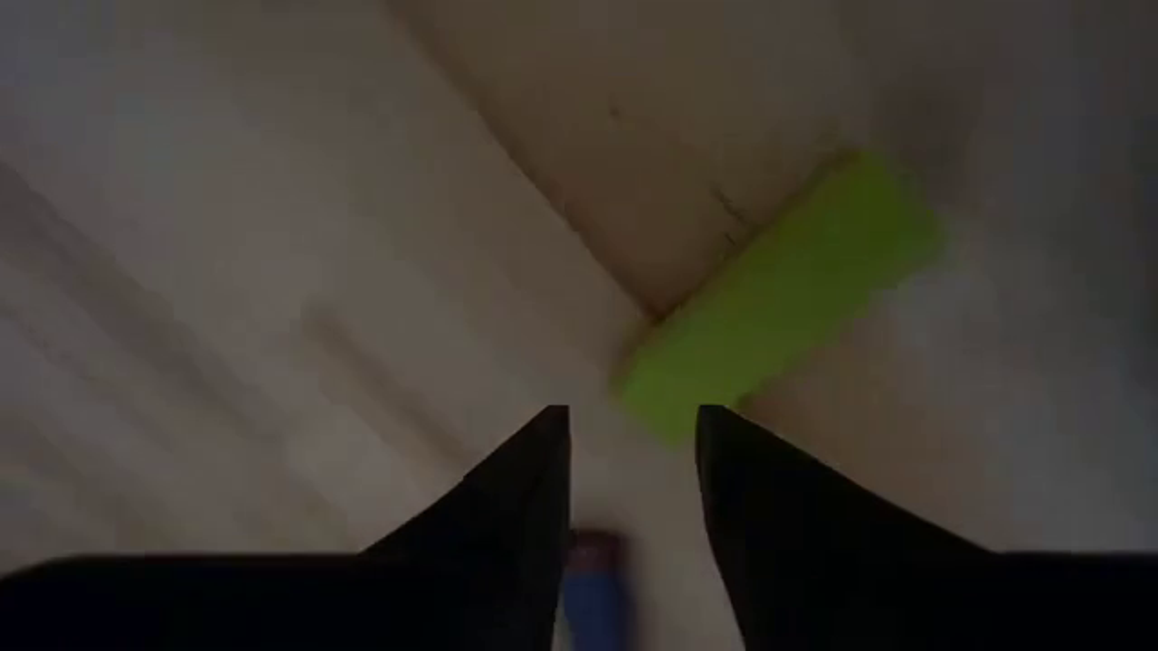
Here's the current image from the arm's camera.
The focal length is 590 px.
Question: What would you say the width of the yellow-green block is?
Answer: around 0.026 m

Question: In the real world, how long is the yellow-green block?
Answer: around 0.077 m

Question: Say the depth of the yellow-green block.
Answer: around 0.121 m

